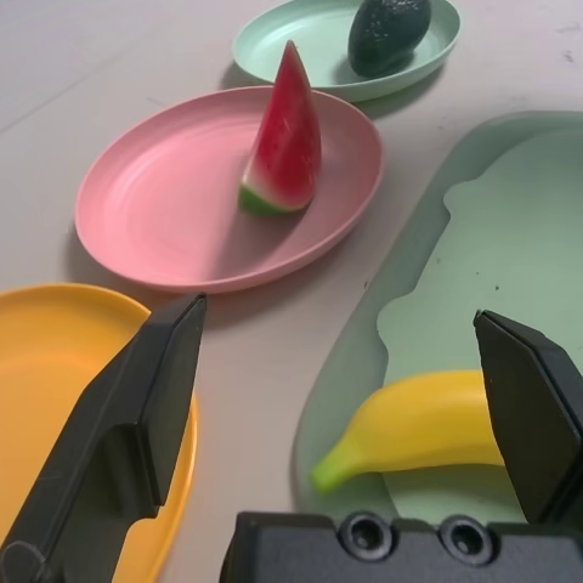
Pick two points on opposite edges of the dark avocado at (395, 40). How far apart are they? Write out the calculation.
Physical size ≈ 6.0 cm
Edges: (349, 40), (422, 40)
Size in pixels = 422 − 349 = 73 px
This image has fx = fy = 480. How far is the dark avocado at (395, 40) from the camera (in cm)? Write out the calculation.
Distance = focal length × physical size / size in pixels = 480 × 6.0 / 73 = 39.5 cm
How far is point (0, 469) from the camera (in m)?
0.218
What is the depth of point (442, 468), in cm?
18.4
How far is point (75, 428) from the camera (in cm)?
7.7
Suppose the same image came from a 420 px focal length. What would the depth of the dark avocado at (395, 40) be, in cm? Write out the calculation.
Distance = focal length × physical size / size in pixels = 420 × 6.0 / 73 = 34.5 cm
